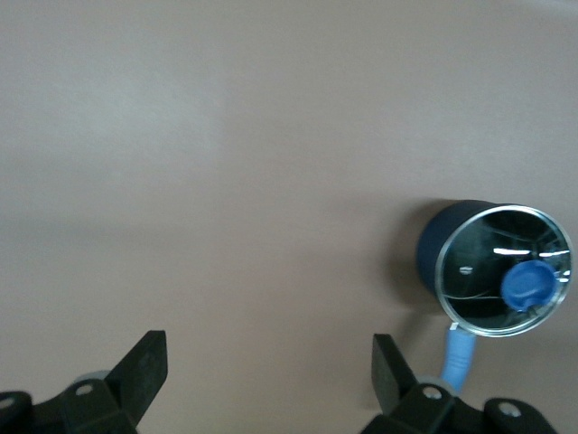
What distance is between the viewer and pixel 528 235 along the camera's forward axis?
45.2 centimetres

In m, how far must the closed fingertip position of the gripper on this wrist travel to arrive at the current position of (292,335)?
0.39

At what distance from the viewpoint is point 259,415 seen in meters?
0.56

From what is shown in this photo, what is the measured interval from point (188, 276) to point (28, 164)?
0.888 ft

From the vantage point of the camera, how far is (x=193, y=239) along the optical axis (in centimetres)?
50.9

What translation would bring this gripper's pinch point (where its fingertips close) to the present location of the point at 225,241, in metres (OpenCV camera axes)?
(-0.087, -0.032, 0.346)

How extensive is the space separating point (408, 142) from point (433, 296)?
0.22 m

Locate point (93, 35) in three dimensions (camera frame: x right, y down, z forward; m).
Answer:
(-0.261, -0.244, 0.457)

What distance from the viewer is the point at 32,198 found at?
1.620 ft

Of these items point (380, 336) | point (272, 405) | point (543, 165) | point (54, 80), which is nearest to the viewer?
point (380, 336)

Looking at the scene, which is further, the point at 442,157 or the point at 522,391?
the point at 522,391

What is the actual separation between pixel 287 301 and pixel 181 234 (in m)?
0.18

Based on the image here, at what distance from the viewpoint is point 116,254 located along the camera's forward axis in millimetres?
511

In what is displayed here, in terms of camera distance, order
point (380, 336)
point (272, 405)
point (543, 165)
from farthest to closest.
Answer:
point (272, 405)
point (543, 165)
point (380, 336)

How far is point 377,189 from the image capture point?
502 mm

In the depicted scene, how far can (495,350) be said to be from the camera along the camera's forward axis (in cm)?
55.3

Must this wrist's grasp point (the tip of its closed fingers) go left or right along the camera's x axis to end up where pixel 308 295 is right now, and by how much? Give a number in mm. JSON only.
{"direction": "right", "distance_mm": 35}

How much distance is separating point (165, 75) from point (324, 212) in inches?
11.26

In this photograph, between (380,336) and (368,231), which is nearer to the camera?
(380,336)

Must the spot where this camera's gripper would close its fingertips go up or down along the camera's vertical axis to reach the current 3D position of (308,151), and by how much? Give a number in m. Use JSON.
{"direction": "up", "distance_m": 0.159}

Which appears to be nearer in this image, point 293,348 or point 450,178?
point 450,178

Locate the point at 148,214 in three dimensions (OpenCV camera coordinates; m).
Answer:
(-0.206, -0.009, 0.501)

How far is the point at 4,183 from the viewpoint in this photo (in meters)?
0.49

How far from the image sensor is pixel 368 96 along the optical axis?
0.48 m

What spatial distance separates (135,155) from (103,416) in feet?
1.48

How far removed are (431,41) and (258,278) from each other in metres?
0.41

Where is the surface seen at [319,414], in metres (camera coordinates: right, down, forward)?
(0.045, 0.315, 0.566)
